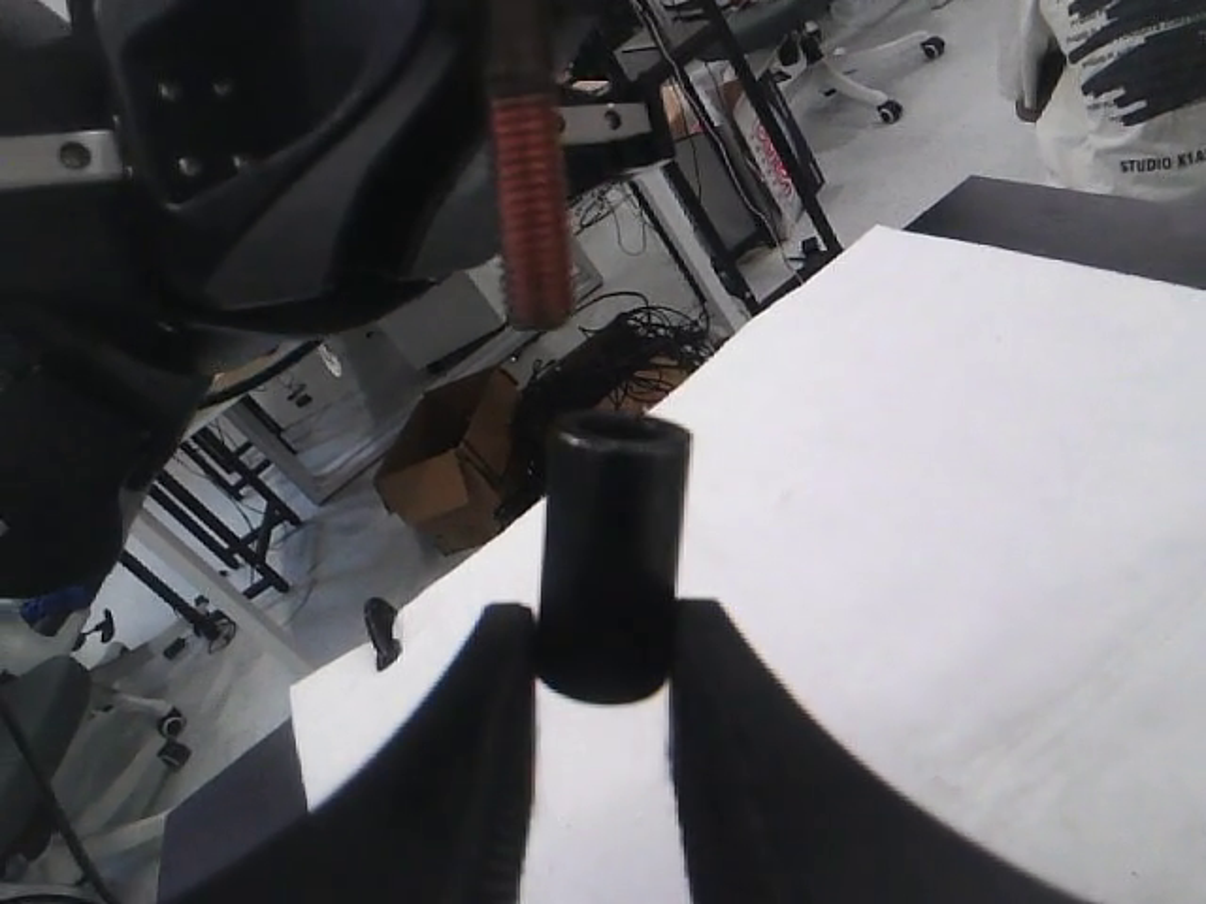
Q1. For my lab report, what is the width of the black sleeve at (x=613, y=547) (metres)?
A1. About 0.017 metres, judging by the image.

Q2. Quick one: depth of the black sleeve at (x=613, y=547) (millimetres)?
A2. Roughly 108 millimetres.

